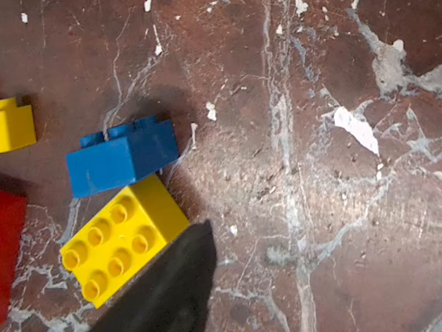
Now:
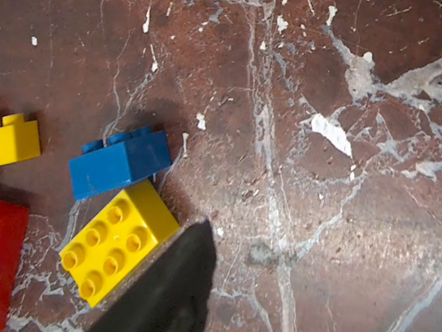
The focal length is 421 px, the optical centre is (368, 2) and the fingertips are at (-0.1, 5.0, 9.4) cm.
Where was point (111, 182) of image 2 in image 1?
[113, 180]
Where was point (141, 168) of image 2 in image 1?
[145, 164]
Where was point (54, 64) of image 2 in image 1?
[48, 45]
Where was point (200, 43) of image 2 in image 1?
[209, 25]
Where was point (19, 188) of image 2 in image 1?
[15, 177]
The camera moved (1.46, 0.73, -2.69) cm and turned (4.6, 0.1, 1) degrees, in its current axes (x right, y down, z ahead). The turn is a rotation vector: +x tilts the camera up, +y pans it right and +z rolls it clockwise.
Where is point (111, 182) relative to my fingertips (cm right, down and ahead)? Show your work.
Match in image 1: (113, 180)
Lens distortion: small
Without the rotation = (113, 180) rotated by (-4.6, -0.1, -1) degrees = (106, 226)
Parallax in y = 226 - 182 = 44 px
Pixels from centre = 226 - 2 = 224 px
Depth = (focal length * move down - pixels from centre * move ahead) / parallax = (421 * 0.73 - 224 * (-2.69)) / 44 = (307.33 - (-602.56)) / 44 = 909.89 / 44 = 20.7 cm
Right of the camera ≈ -12.7 cm
Down from the camera ≈ 8.3 cm
Offset = (right, down, depth) - fingertips = (-12.7, 8.3, 20.7) - (-0.1, 5.0, 9.4) = (-12.6, 3.3, 11.3) cm
If I closed now, would that point be between the fingertips? no
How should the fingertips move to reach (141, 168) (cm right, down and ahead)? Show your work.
Match in image 1: (145, 164)
Lens distortion: small
Without the rotation = (145, 164) rotated by (-4.6, -0.1, -1) degrees = (139, 208)
Parallax in y = 208 - 168 = 40 px
Pixels from centre = 208 - 2 = 206 px
Depth = (focal length * move down - pixels from centre * move ahead) / parallax = (421 * 0.73 - 206 * (-2.69)) / 40 = (307.33 - (-554.14)) / 40 = 861.47 / 40 = 21.5 cm
Right of the camera ≈ -11.6 cm
Down from the camera ≈ 7.9 cm
Offset = (right, down, depth) - fingertips = (-11.6, 7.9, 21.5) - (-0.1, 5.0, 9.4) = (-11.5, 2.9, 12.1) cm
If I closed now, would that point be between the fingertips? no
